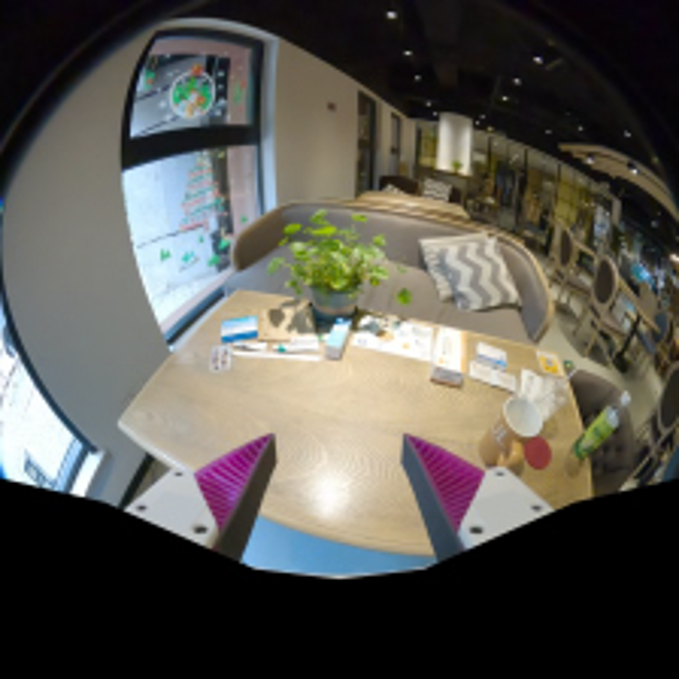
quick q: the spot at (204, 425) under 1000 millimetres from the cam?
yes

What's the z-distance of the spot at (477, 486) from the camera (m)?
Roughly 0.084 metres.

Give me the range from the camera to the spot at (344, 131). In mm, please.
The depth is 2387 millimetres.

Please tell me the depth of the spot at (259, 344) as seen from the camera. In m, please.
Depth: 0.681 metres.

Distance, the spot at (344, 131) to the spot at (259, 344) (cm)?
297.5 centimetres

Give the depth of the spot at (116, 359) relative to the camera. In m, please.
0.691 metres or so.

